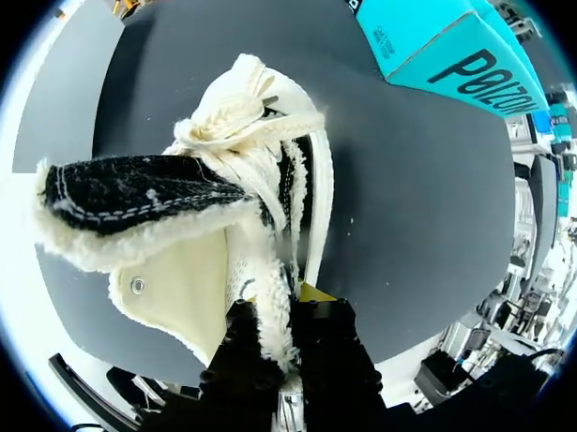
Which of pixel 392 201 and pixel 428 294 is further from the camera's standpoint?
pixel 428 294

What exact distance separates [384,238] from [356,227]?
0.124 ft

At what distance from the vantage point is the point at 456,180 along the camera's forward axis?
0.651ft

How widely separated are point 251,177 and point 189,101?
155mm

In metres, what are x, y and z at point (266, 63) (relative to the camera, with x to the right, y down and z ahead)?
(-0.025, -0.165, 0.167)

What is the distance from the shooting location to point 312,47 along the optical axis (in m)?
0.17

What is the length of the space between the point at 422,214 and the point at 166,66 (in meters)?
0.36

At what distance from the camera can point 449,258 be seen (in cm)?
21.2

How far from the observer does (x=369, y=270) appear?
20.0cm

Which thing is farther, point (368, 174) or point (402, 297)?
point (402, 297)

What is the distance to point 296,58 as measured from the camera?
168 mm

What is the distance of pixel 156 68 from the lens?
153mm

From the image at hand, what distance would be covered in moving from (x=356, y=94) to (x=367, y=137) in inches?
2.04

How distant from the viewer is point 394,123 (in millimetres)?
184

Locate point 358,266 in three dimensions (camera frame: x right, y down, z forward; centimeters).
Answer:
(7.5, 5.5, 19.9)

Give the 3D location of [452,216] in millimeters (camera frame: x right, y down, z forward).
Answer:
(226, 2, 204)

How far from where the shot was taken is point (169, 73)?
15.7 centimetres

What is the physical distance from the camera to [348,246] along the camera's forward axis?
0.20 m

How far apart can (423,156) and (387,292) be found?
171mm

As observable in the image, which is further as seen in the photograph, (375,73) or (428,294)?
(428,294)

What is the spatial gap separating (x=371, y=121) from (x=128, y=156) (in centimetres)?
27.7
